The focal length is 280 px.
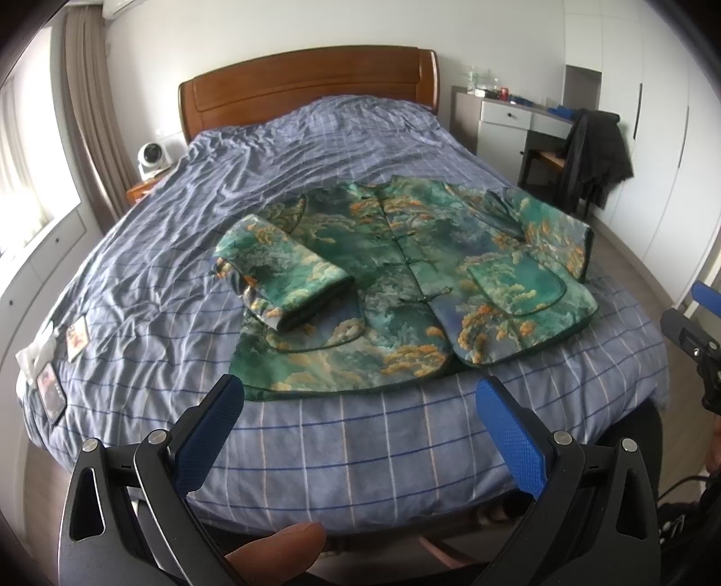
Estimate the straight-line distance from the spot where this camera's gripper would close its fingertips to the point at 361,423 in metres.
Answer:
0.194

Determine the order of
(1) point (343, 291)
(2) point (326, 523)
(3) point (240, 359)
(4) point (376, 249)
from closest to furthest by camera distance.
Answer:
(2) point (326, 523)
(3) point (240, 359)
(1) point (343, 291)
(4) point (376, 249)

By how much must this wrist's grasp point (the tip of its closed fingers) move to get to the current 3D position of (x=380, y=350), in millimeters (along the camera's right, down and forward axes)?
(27, 28, 226)

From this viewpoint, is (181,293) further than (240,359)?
Yes

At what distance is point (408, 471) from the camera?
256mm

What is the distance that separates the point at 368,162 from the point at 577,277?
0.829 m

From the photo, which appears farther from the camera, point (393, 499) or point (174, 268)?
point (174, 268)

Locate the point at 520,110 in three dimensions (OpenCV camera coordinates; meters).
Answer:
(1.133, -1.343, 1.368)

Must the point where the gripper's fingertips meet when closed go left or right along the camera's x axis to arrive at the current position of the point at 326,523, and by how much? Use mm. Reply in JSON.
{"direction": "left", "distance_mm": 34}

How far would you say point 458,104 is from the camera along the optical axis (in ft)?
5.462

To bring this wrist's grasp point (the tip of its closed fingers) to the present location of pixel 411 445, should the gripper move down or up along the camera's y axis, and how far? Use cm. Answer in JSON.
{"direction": "down", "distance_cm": 12.4}

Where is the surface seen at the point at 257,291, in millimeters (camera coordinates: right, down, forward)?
(-156, -14, 406)

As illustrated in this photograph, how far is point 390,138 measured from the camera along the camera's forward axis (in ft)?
4.131

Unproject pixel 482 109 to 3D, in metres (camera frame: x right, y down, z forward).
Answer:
(0.822, -1.276, 1.394)

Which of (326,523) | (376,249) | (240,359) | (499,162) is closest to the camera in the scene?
(326,523)

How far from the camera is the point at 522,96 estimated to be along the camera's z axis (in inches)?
65.56

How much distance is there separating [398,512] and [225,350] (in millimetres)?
325

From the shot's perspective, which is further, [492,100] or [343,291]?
[492,100]

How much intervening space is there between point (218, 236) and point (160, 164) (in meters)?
1.879

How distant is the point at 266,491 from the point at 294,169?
100.3cm

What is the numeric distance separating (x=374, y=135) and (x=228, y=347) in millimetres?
1358

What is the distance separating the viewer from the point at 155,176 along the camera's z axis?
62.24 inches

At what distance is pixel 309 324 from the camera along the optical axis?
0.389 m

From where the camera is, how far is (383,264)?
48.7cm

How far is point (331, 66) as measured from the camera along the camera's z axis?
1.399 m

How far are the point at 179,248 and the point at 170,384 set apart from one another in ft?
1.210

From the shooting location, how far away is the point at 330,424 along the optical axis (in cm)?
29.4
